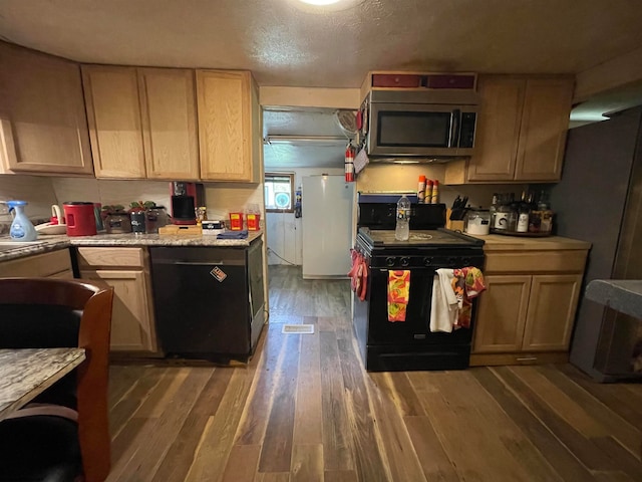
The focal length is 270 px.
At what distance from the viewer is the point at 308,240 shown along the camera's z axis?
3908 millimetres

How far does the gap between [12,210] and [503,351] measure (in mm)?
3664

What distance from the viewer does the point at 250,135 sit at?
6.58 feet

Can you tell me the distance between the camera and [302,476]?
3.90 ft

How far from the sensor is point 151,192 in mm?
2322

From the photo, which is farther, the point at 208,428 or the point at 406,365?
the point at 406,365

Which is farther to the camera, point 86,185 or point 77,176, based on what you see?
point 86,185

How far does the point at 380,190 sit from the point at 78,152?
2286 mm

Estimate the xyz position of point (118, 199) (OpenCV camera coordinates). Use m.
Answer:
(-1.74, -0.36, 2.31)

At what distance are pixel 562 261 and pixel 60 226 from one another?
3549mm

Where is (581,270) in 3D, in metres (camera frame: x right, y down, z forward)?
(1.79, 0.20, 1.85)

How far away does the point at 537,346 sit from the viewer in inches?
76.4

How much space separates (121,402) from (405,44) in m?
2.68

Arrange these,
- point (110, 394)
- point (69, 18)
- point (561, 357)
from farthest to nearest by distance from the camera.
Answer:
point (561, 357) → point (110, 394) → point (69, 18)

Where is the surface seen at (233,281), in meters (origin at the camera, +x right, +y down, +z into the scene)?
(-0.59, 0.27, 1.81)

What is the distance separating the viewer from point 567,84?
6.45ft

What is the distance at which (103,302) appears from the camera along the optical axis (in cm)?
67

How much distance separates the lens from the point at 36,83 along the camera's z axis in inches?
68.0

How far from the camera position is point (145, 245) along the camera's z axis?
1.77 m

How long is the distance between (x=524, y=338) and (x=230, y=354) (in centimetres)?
212

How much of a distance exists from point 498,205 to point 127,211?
297 centimetres

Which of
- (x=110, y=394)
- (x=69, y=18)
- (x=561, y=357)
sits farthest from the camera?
(x=561, y=357)
